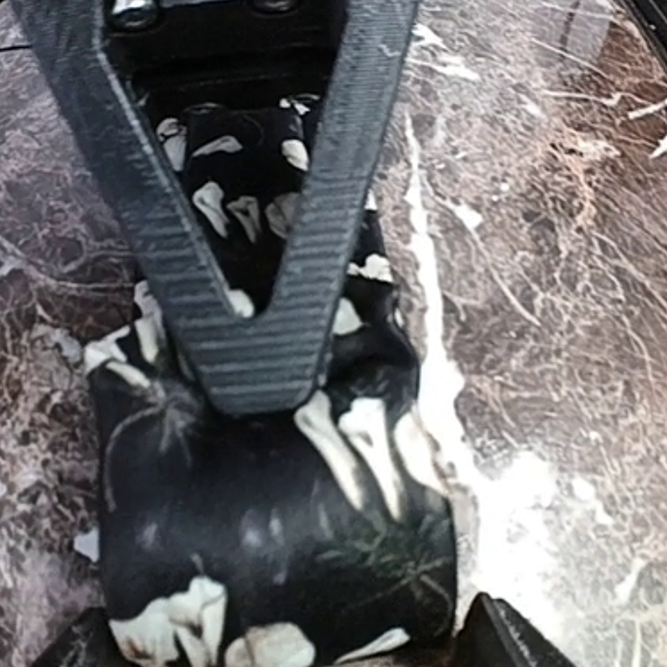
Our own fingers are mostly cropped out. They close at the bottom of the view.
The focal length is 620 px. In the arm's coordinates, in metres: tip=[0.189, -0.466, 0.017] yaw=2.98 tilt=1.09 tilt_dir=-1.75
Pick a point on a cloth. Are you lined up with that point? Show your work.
Cloth: at (280, 540)
Where the gripper would land if it went straight down: (296, 636)
Error right in the image ≈ -0.003 m
Error up in the image ≈ 0.011 m
Image right, in the arm's axes = (cos(yaw), sin(yaw)) = (cos(2.98), sin(2.98)) = (-0.987, 0.161)
Image up, in the arm's axes = (-sin(yaw), cos(yaw)) = (-0.161, -0.987)
Move = error right * image right + error up * image up = -0.003 * (-0.987, 0.161) + 0.011 * (-0.161, -0.987) = (0.001, -0.011) m
Target = tip + move = (0.189, -0.466) + (0.001, -0.011) = (0.190, -0.477) m
Distance to move = sqrt(0.001^2 + (-0.011)^2) = 0.011 m
Lined up (within 0.02 m)? 0.011 < 0.02, so yes
